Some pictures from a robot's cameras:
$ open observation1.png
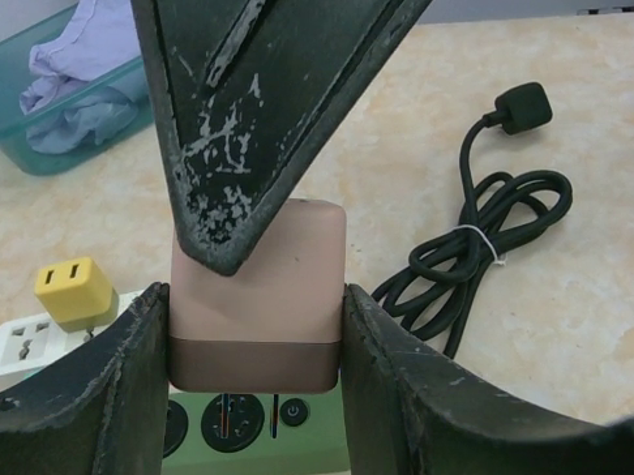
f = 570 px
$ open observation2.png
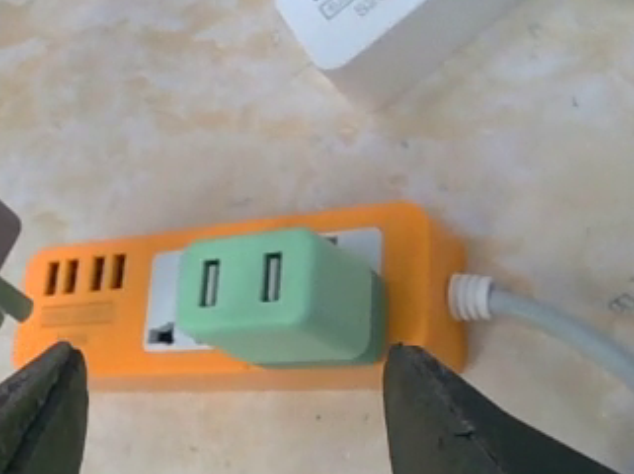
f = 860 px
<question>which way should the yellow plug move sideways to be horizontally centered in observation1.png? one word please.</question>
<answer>Right</answer>
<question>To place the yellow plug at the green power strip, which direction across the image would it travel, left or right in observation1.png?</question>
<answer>Right</answer>
